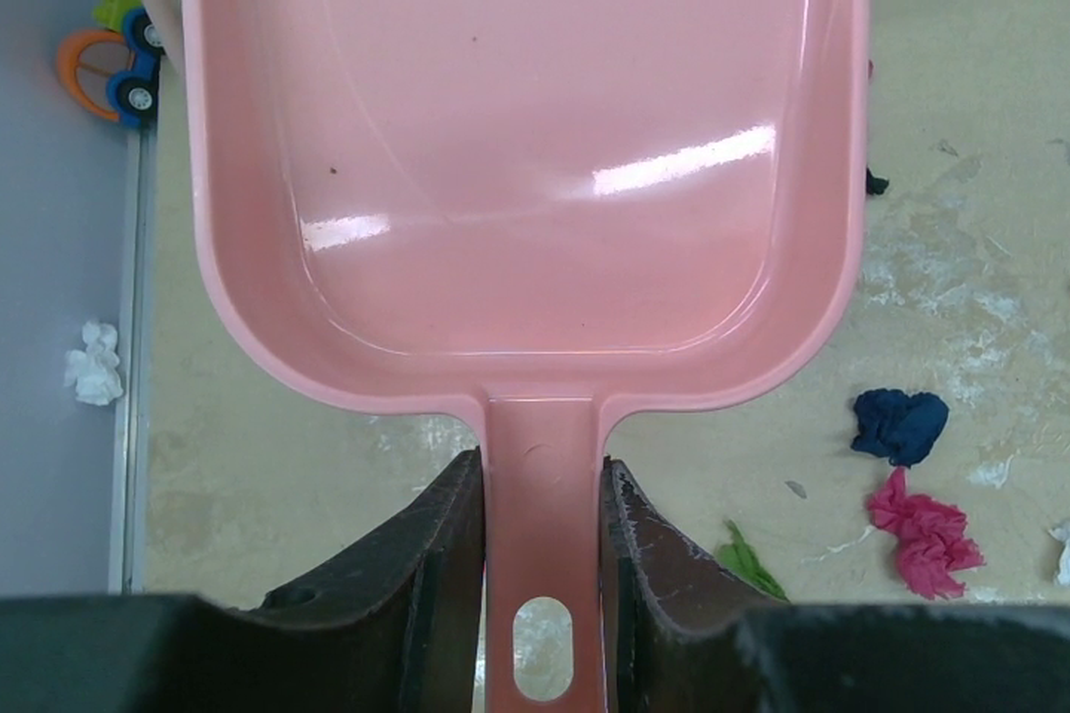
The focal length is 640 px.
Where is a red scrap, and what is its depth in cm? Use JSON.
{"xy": [925, 520], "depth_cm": 35.4}
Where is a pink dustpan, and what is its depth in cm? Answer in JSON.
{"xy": [528, 196], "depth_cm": 15.7}
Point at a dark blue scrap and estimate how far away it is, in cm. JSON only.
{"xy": [904, 419], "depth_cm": 36.8}
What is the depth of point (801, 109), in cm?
15.0
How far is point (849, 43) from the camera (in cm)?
13.7
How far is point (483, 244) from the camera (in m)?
0.16
